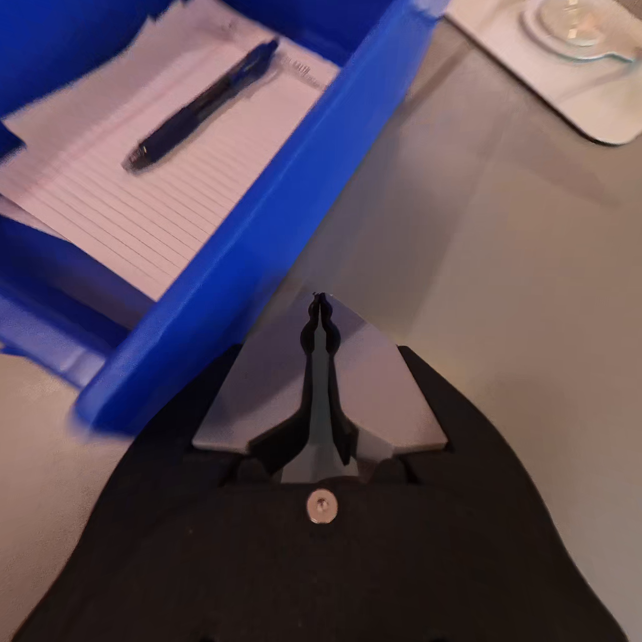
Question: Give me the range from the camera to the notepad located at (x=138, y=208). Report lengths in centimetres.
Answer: I'd estimate 16.4 centimetres.

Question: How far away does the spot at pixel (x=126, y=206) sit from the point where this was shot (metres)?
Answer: About 0.164 metres.

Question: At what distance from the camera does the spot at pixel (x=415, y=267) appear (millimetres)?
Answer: Roughly 171 millimetres.

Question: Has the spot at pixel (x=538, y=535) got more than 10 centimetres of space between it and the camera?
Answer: no

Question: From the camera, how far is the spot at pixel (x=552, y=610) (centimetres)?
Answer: 3.9 centimetres, roughly.

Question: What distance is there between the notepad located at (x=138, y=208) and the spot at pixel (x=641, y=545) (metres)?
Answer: The distance is about 0.335 metres.

